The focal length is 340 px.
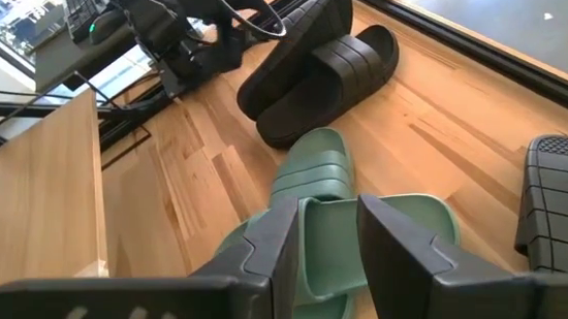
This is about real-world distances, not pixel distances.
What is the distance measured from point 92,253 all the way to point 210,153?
0.269 metres

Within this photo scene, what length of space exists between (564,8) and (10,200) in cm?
204.8

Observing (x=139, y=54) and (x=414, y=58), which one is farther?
(x=139, y=54)

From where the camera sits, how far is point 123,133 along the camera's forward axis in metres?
0.727

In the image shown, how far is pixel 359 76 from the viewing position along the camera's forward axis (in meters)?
0.474

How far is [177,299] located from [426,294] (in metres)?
0.045

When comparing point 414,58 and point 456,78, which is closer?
point 456,78

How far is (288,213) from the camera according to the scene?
89 millimetres

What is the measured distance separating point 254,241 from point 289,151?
0.405 m

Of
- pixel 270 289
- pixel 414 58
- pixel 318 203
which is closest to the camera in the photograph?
pixel 270 289

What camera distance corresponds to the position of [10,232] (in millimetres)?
435

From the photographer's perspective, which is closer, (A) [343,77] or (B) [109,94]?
(A) [343,77]

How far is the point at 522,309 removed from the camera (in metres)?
0.037

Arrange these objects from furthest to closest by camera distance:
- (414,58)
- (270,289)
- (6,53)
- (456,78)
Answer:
(6,53) > (414,58) > (456,78) > (270,289)

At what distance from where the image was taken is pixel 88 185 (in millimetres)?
424

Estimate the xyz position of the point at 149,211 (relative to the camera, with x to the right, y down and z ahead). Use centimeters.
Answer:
(-22.4, 8.6, 57.1)

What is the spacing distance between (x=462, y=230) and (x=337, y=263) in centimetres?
14.5

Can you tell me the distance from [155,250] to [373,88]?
0.410 metres

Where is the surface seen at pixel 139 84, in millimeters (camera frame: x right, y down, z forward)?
(-350, -184, 825)

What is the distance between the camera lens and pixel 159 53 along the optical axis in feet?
2.089

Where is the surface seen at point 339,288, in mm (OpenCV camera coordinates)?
(53, 124, 322)

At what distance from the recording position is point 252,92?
0.511 m

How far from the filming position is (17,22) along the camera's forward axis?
2.865 meters
